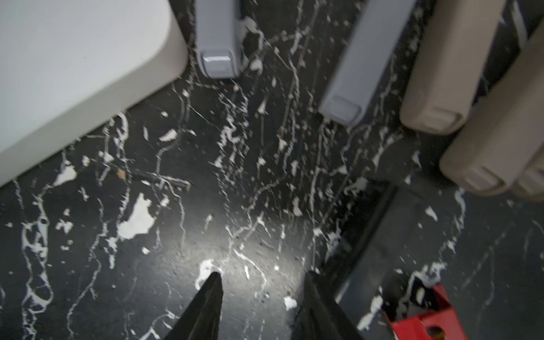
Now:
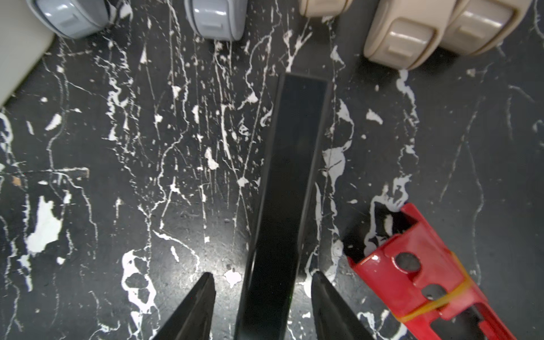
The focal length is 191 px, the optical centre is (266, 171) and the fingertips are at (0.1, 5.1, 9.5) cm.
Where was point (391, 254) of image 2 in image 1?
[426, 325]
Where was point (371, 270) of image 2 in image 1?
[407, 331]
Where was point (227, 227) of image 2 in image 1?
[295, 263]
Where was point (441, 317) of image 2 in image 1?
out of view
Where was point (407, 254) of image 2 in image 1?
[436, 327]
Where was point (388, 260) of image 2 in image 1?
[422, 328]
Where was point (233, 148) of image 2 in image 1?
[317, 203]
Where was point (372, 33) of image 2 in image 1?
[452, 156]
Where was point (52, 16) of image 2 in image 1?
[209, 62]
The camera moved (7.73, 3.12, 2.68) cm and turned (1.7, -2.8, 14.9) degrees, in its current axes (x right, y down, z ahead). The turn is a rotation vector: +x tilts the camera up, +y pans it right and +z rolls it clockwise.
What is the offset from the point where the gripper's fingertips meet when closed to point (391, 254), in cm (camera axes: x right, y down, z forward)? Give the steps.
In image 1: (426, 325)
Lens distortion: small
Corrected for the turn = (426, 325) rotated by (-1.7, 2.8, -14.9) degrees = (485, 291)
Parallax in x = 485 - 391 = 94 px
Pixels from centre = 485 - 266 = 219 px
Depth = (focal length * move right - pixels from centre * move ahead) / parallax = (191 * 7.73 - 219 * 2.68) / 94 = (1476.43 - 586.92) / 94 = 889.51 / 94 = 9.5 cm
Right of the camera ~ 6.3 cm
Down from the camera ~ 3.9 cm
From the fingertips = (right, down, depth) - fingertips = (6.3, 3.9, 9.5) - (0.1, 5.1, 9.5) = (6.2, -1.2, 0.0) cm
If I closed now, would that point be between the fingertips? no
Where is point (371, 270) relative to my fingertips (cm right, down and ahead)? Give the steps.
In image 1: (407, 331)
Lens distortion: small
Corrected for the turn = (407, 331) rotated by (-1.7, 2.8, -14.9) degrees = (466, 302)
Parallax in x = 466 - 371 = 95 px
Pixels from centre = 466 - 266 = 200 px
Depth = (focal length * move right - pixels from centre * move ahead) / parallax = (191 * 7.73 - 200 * 2.68) / 95 = (1476.43 - 536) / 95 = 940.43 / 95 = 9.9 cm
Right of the camera ~ 5.5 cm
Down from the camera ~ 4.8 cm
From the fingertips = (right, down, depth) - fingertips = (5.5, 4.8, 9.9) - (0.1, 5.1, 9.5) = (5.4, -0.3, 0.4) cm
If I closed now, would that point be between the fingertips? no
